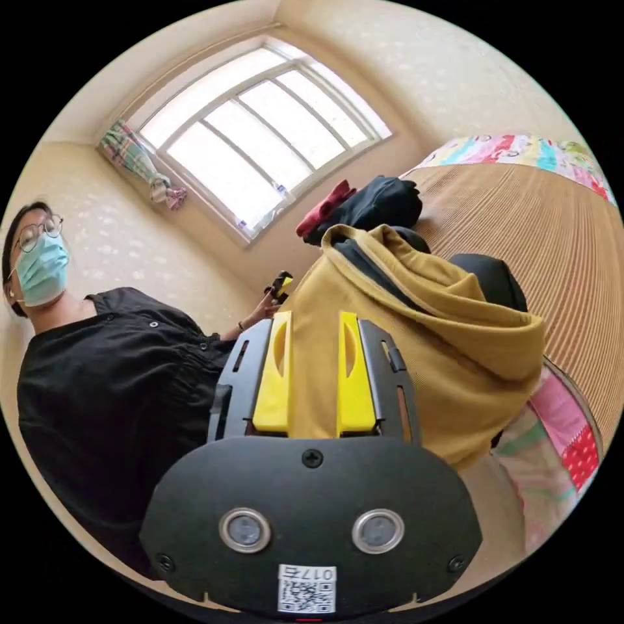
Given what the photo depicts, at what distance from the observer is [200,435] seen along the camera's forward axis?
19.8 cm

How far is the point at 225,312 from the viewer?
3.672 ft

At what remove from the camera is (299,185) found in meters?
1.460

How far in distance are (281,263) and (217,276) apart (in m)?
0.603

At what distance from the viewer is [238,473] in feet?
0.126

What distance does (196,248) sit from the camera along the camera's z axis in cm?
132.2

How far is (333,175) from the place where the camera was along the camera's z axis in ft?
4.356

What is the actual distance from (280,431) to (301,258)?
68.20 inches

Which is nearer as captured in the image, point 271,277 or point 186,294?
point 186,294

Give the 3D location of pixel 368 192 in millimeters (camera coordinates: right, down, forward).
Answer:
(215, -483, 581)

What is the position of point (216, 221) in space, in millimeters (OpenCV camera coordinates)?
(-849, -853, 1354)

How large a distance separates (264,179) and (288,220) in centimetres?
52.9

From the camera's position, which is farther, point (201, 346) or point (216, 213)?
point (216, 213)

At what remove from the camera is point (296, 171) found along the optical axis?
56.79 inches

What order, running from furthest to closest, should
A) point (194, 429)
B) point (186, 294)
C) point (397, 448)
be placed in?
point (186, 294) > point (194, 429) > point (397, 448)

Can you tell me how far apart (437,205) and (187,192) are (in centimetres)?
183.9

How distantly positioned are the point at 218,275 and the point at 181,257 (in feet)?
1.156

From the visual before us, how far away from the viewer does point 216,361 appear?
294 millimetres

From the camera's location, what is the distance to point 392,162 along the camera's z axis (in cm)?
127.2

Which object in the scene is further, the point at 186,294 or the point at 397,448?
the point at 186,294

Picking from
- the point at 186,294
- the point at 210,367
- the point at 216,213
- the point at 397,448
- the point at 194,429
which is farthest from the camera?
the point at 216,213

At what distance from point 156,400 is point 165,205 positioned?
6.023 feet

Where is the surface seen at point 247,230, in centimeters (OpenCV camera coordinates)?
(-60.7, -81.8, 152.0)
